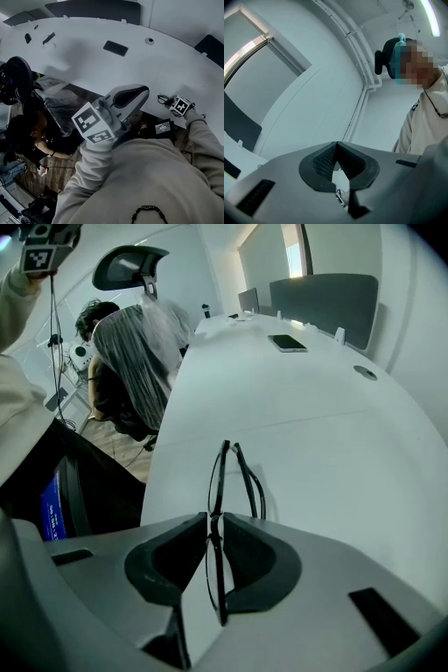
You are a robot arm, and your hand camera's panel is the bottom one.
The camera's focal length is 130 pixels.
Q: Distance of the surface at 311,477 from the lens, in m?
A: 0.134
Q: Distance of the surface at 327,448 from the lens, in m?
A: 0.147
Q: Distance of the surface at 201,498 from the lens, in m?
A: 0.144
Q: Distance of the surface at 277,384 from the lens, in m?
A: 0.231
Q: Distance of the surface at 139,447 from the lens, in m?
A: 1.354
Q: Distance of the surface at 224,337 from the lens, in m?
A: 0.489
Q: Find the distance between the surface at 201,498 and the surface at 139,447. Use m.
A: 1.540
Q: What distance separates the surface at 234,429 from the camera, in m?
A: 0.191
